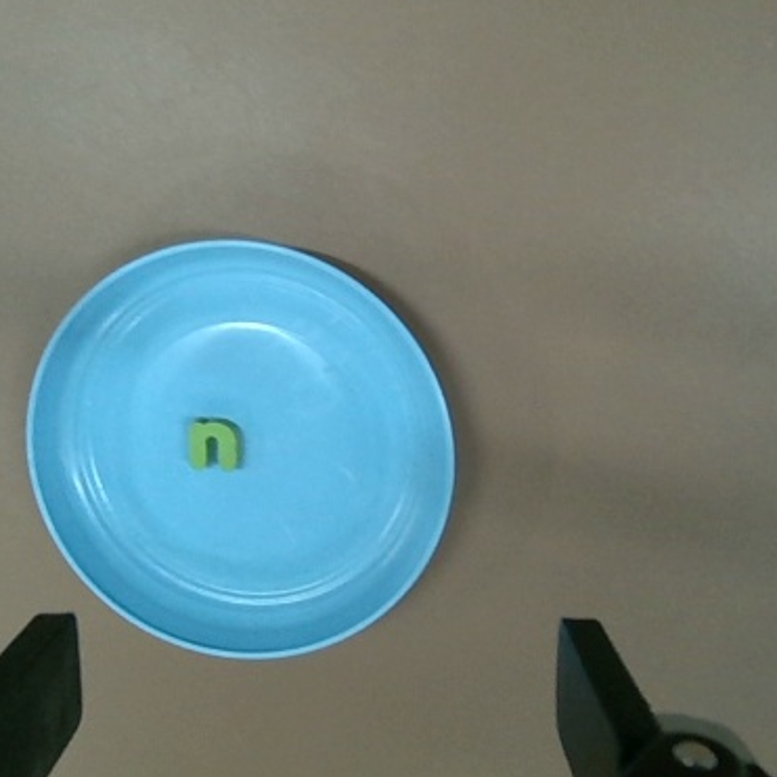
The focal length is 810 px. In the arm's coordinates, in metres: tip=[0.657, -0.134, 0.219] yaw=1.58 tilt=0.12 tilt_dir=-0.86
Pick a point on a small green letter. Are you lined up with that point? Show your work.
Small green letter: pixel (216, 440)
Going straight down, the gripper lands at: (388, 415)
Error right in the picture ≈ -0.083 m
Error up in the picture ≈ -0.014 m
Picture right, in the arm's axes = (cos(yaw), sin(yaw)) = (cos(1.58), sin(1.58)) = (-0.009, 1.000)
Picture up, in the arm's axes = (-sin(yaw), cos(yaw)) = (-1.000, -0.009)
Move = error right × picture right + error up × picture up = -0.083 × (-0.009, 1.000) + (-0.014) × (-1.000, -0.009) = (0.015, -0.083) m
Goal = tip + move = (0.657, -0.134) + (0.015, -0.083) = (0.672, -0.217) m
Distance to move = √(0.015² + (-0.083)²) = 0.084 m
Lined up (within 0.02 m)? 0.084 ≥ 0.02, so no
